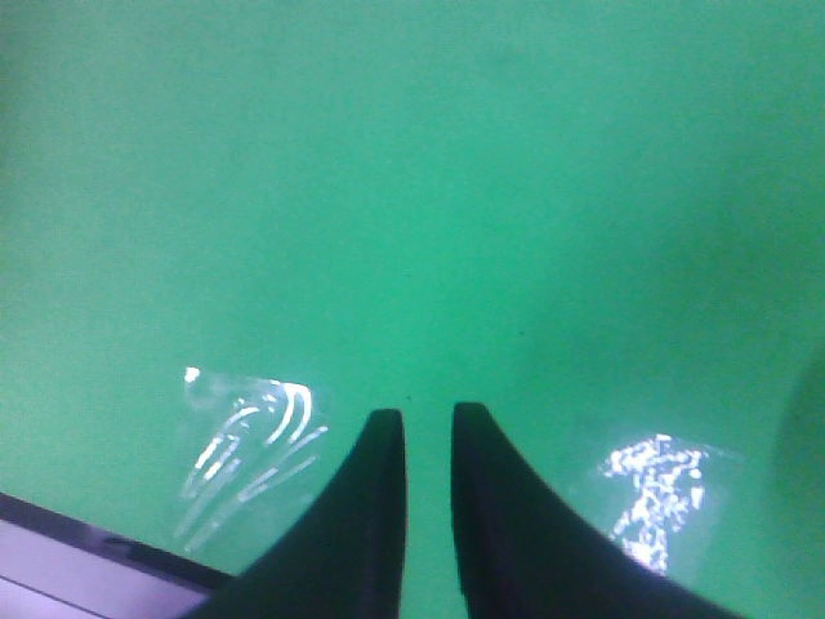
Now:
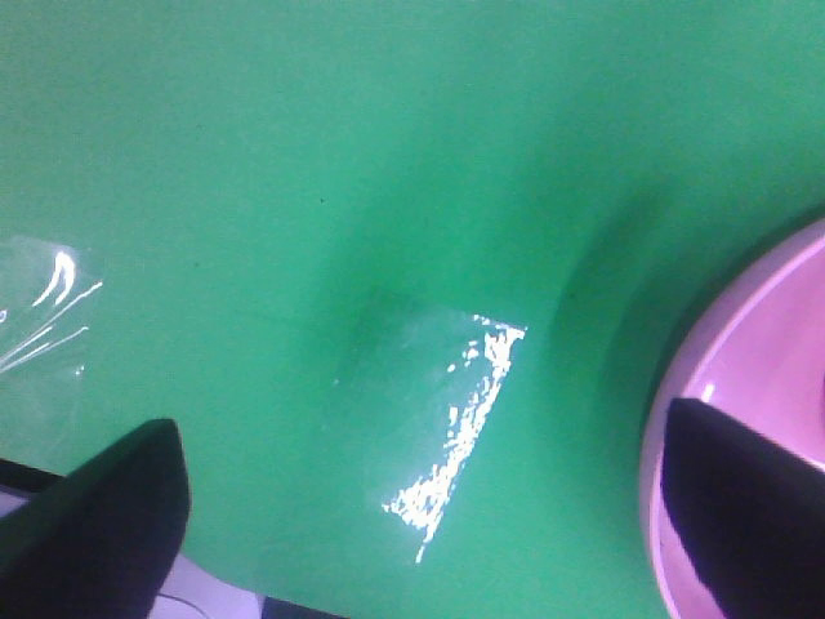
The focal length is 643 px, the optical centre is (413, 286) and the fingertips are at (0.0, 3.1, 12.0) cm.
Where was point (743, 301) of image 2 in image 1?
out of view
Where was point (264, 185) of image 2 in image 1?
[467, 322]
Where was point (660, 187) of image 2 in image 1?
out of view
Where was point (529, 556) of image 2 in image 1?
out of view
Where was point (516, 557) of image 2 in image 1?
out of view
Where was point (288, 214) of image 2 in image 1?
[489, 347]
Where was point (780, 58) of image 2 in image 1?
out of view
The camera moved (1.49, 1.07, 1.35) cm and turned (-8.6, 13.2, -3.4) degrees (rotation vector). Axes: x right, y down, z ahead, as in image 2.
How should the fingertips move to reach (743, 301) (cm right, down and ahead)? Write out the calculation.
In image 1: out of view, so can't triangulate
Depth: about 22.1 cm
Right of the camera = (x - centre x) * depth / focal length = (743 - 413) * 22.1 / 643 = 11.3 cm
Down from the camera = (y - centre y) * depth / focal length = (301 - 286) * 22.1 / 643 = 0.5 cm
From the fingertips = (right, down, depth) - fingertips = (11.3, 0.5, 22.1) - (0.0, 3.1, 12.0) = (11.3, -2.6, 10.1) cm
Between the fingers? no
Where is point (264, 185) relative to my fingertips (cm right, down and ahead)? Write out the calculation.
In image 1: (467, 322)
Lens distortion: small
Corrected for the turn = (467, 322) rotated by (8.6, -13.2, 3.4) degrees = (318, 224)
Parallax in x = 318 - 264 = 54 px
Pixels from centre = 318 - 413 = -95 px
Depth = (focal length * move right - pixels from centre * move ahead) / parallax = (643 * 1.49 - (-95) * 1.35) / 54 = (958.07 - (-128.25)) / 54 = 1086.32 / 54 = 20.1 cm
Right of the camera = (x - centre x) * depth / focal length = (264 - 413) * 20.1 / 643 = -4.7 cm
Down from the camera = (y - centre y) * depth / focal length = (185 - 286) * 20.1 / 643 = -3.2 cm
From the fingertips = (right, down, depth) - fingertips = (-4.7, -3.2, 20.1) - (0.0, 3.1, 12.0) = (-4.7, -6.3, 8.1) cm
Between the fingers? no
